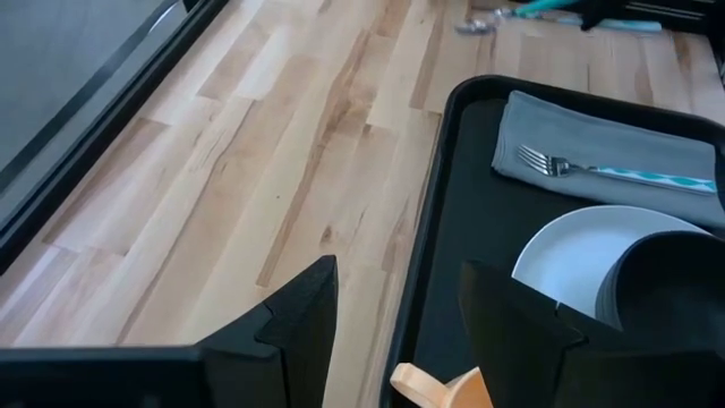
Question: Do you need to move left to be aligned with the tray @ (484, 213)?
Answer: No.

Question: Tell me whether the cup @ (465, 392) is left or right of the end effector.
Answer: Right.

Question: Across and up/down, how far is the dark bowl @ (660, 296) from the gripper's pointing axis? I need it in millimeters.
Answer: Right: 255 mm, down: 131 mm.

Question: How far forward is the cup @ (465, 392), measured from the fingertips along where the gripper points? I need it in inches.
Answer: Approx. 3.0 in.

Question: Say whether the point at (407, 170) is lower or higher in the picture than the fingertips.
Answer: Higher.

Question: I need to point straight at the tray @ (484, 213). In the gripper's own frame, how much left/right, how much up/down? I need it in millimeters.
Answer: Right: 116 mm, down: 84 mm.

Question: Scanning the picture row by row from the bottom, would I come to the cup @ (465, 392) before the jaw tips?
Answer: Yes.

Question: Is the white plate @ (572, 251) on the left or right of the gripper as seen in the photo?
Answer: Right.

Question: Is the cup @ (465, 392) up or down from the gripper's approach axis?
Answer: Down.

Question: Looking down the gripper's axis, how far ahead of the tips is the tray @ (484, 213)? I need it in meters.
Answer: Approx. 0.271 m.

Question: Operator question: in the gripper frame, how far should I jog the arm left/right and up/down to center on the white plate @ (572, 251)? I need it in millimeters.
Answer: Right: 194 mm, down: 107 mm.

